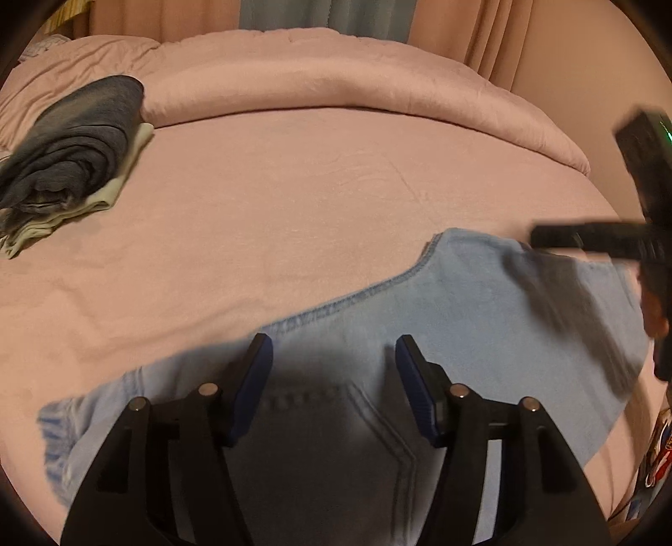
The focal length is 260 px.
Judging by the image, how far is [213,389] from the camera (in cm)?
7.4

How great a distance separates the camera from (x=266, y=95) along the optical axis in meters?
0.290

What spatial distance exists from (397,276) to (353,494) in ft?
0.415

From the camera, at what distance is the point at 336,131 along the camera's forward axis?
290 millimetres

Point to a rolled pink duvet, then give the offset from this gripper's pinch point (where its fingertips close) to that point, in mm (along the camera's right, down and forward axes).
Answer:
(336,84), offset (0, -315, 173)

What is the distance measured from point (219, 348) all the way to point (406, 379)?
0.302 feet

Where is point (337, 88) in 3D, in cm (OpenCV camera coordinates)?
(0.0, -27.6, 30.8)

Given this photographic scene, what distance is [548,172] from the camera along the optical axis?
1.242 ft

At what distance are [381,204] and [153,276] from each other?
0.605 feet

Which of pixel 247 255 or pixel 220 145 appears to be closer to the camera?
pixel 247 255

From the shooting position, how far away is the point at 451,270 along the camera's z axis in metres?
0.160

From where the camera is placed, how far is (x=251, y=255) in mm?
162

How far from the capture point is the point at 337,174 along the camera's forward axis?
22.9 centimetres

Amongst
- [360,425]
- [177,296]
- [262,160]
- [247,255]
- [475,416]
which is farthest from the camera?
[262,160]

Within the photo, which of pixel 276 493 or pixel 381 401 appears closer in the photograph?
pixel 276 493

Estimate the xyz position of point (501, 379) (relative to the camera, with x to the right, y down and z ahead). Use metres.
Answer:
(0.098, 0.062, 0.123)

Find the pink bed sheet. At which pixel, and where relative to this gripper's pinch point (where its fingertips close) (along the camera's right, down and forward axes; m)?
[273, 202], offset (-0.050, -0.093, 0.065)

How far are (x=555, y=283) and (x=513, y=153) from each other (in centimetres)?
35.4

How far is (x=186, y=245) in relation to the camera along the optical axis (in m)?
0.160
